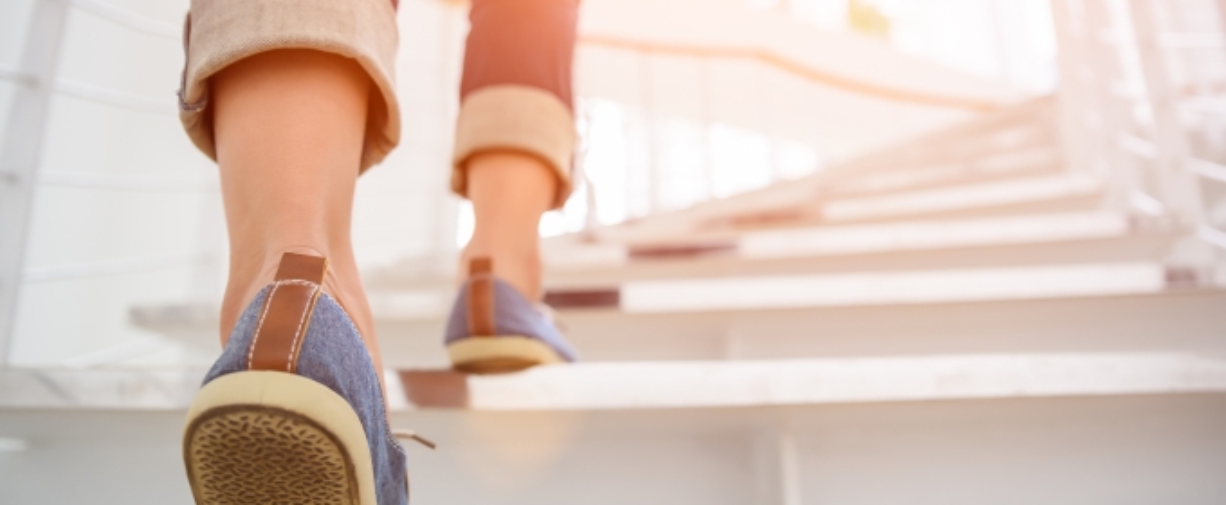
the blue espadrille shoe at pixel (500, 327) width, estimated	10 cm
point-to-point distance the rolled-up beige pant cuff at pixel (516, 130)–the blue espadrille shoe at pixel (500, 327)	18 cm
the rolled-up beige pant cuff at pixel (516, 130) span across	11 cm
